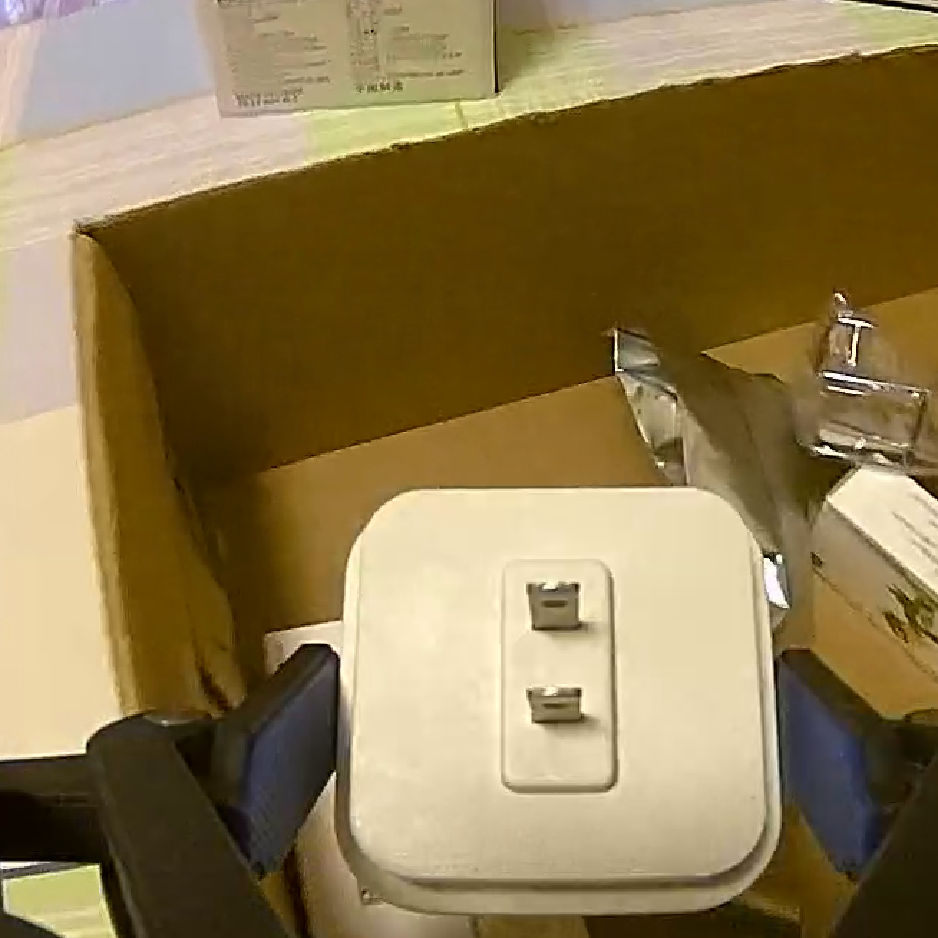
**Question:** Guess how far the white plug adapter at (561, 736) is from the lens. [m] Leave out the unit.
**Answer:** 0.130

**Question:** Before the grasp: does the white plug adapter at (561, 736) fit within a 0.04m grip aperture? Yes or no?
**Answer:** no

